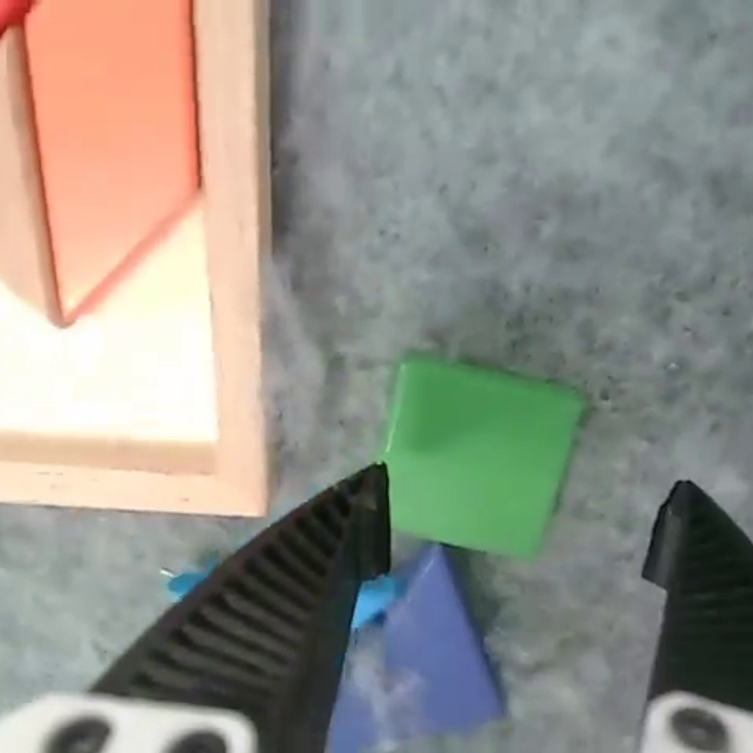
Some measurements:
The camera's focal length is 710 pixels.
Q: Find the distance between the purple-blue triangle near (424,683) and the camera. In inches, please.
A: 6.2
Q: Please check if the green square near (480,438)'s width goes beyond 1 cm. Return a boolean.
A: True
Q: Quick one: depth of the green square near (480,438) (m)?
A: 0.134
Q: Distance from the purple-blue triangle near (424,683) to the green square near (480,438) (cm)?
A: 6.3
